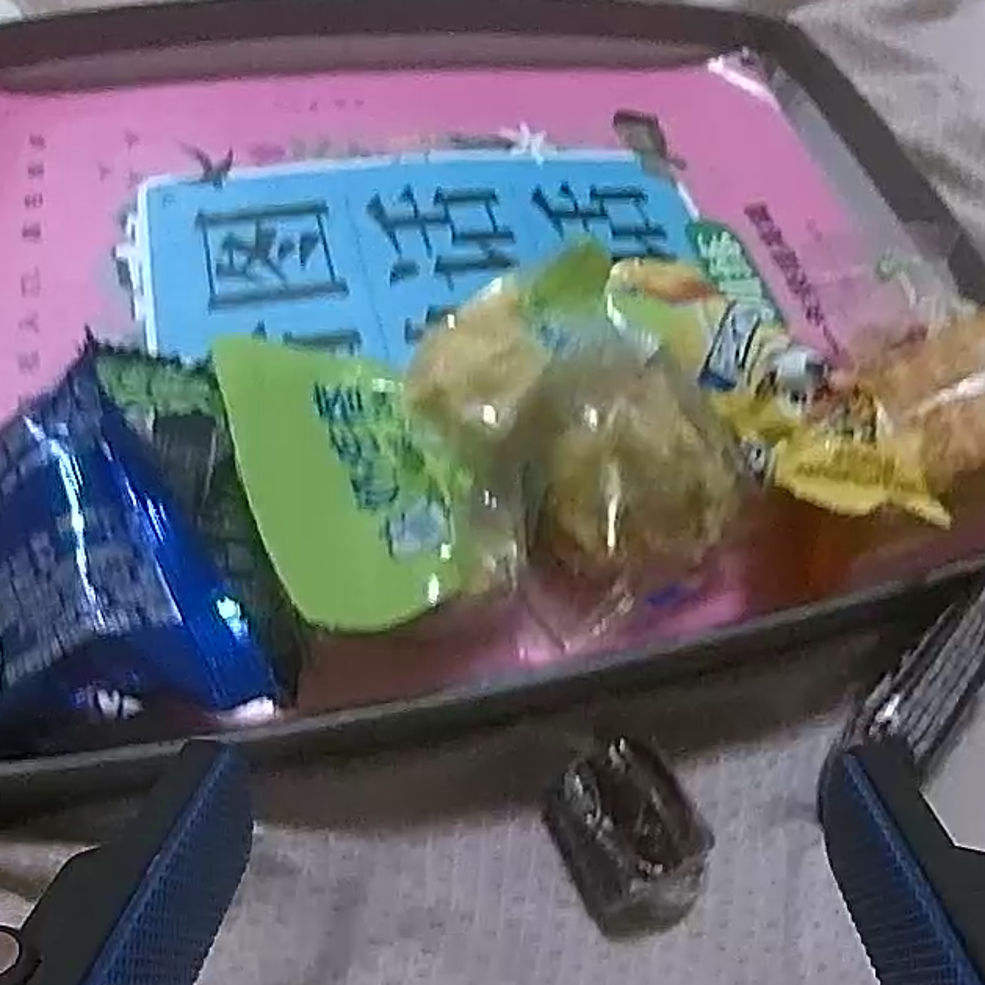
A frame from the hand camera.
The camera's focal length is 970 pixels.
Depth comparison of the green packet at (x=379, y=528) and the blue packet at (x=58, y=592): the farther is the green packet.
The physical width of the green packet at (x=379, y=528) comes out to four centimetres.
